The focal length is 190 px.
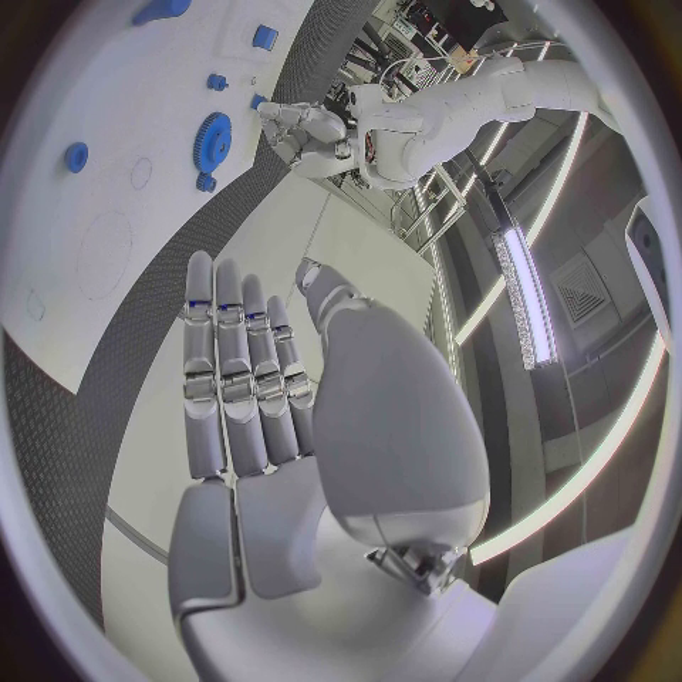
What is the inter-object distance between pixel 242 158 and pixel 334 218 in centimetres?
109.5

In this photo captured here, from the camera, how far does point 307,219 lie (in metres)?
1.256

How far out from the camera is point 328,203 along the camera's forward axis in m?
1.225

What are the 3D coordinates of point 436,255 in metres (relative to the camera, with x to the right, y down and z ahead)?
(1.490, -1.009, 2.470)

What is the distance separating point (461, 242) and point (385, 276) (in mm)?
2315

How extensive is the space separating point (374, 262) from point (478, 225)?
254.3 centimetres

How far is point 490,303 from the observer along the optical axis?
1352 mm

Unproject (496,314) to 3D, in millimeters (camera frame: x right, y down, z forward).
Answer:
(2081, -276, 1951)

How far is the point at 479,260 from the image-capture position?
2253mm

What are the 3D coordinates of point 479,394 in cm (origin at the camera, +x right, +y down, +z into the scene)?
(177.6, 51.9, 193.6)

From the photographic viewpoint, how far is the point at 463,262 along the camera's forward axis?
96.67 inches

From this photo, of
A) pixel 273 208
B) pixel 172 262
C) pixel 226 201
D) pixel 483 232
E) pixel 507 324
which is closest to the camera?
pixel 172 262

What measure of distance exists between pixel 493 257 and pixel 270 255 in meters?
2.859

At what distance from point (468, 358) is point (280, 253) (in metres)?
2.411

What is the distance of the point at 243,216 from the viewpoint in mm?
428

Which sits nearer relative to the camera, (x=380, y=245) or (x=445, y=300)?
(x=380, y=245)

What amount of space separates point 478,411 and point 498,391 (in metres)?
0.308

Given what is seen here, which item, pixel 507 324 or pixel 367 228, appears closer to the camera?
pixel 367 228

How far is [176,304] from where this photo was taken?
0.277 meters

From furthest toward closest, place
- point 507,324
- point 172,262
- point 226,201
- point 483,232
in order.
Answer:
point 483,232
point 507,324
point 226,201
point 172,262

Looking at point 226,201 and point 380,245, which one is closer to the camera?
point 226,201

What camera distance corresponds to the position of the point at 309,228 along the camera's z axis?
1274 millimetres

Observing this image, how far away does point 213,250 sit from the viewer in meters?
0.349
